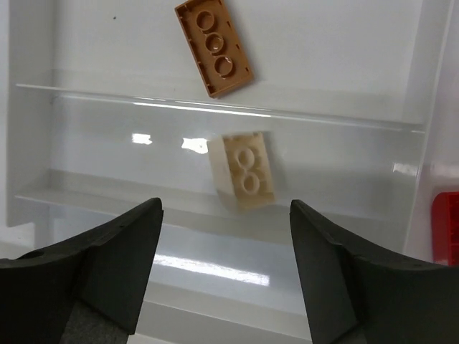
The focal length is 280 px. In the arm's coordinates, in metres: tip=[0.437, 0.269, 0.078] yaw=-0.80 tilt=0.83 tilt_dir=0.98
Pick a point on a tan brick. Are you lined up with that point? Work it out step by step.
Tan brick: at (242, 170)
Where the gripper would land if it went straight down: (237, 197)
Error right in the picture ≈ 0.003 m
Error up in the picture ≈ 0.016 m
Picture right, in the arm's axes = (cos(yaw), sin(yaw)) = (cos(-0.80), sin(-0.80)) = (0.697, -0.717)
Picture up, in the arm's axes = (-sin(yaw), cos(yaw)) = (0.717, 0.697)
Move = error right × picture right + error up × picture up = 0.003 × (0.697, -0.717) + 0.016 × (0.717, 0.697) = (0.014, 0.009) m
New position = tip + move = (0.437, 0.269) + (0.014, 0.009) = (0.451, 0.278) m
Length of the move = √(0.014² + 0.009²) = 0.017 m
Lined up (within 0.02 m)? 0.017 < 0.02, so yes
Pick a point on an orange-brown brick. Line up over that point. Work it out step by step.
Orange-brown brick: at (214, 46)
Where the gripper would land if it went straight down: (237, 197)
Error right in the picture ≈ -0.018 m
Error up in the picture ≈ 0.097 m
Picture right, in the arm's axes = (cos(yaw), sin(yaw)) = (cos(-0.80), sin(-0.80)) = (0.697, -0.717)
Picture up, in the arm's axes = (-sin(yaw), cos(yaw)) = (0.717, 0.697)
Move = error right × picture right + error up × picture up = -0.018 × (0.697, -0.717) + 0.097 × (0.717, 0.697) = (0.057, 0.081) m
New position = tip + move = (0.437, 0.269) + (0.057, 0.081) = (0.494, 0.350) m
Length of the move = √(0.057² + 0.081²) = 0.099 m
Lined up before moving (within 0.02 m)? 0.099 ≥ 0.02, so no
